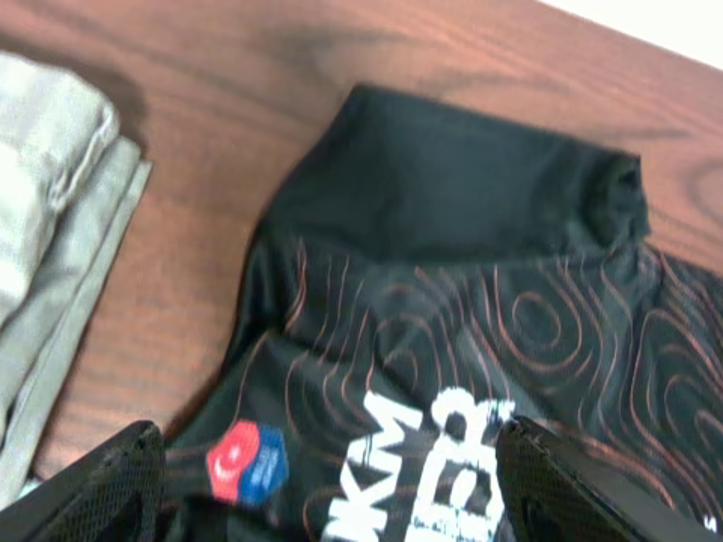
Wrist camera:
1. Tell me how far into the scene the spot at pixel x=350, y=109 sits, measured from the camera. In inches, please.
11.6 inches
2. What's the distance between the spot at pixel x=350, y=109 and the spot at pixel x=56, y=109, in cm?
15.8 centimetres
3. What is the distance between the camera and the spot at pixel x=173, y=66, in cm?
26.6 centimetres
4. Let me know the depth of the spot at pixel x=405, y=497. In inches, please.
10.3 inches
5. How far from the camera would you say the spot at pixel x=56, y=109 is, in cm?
19.2 centimetres
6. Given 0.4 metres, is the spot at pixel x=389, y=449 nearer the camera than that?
Yes
